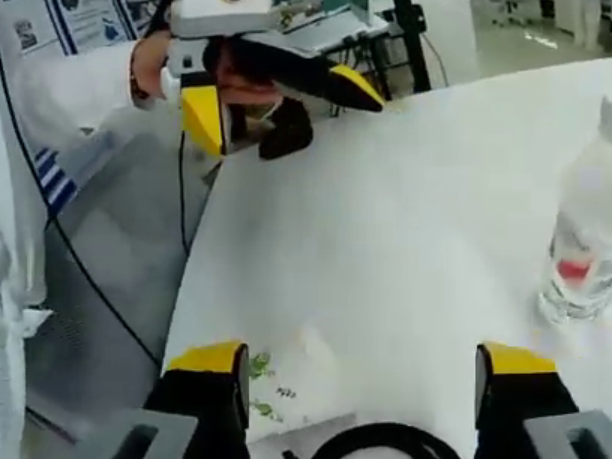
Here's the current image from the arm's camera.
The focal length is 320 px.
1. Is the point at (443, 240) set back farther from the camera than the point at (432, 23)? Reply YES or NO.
NO
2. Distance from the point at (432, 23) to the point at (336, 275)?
Close to 182.4 centimeters.
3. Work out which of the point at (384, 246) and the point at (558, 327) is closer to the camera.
The point at (558, 327).
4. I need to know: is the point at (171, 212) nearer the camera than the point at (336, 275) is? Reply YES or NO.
NO
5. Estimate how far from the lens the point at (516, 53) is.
Looks like 228.2 centimeters.
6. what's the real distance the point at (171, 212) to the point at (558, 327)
About 48.7 centimeters apart.
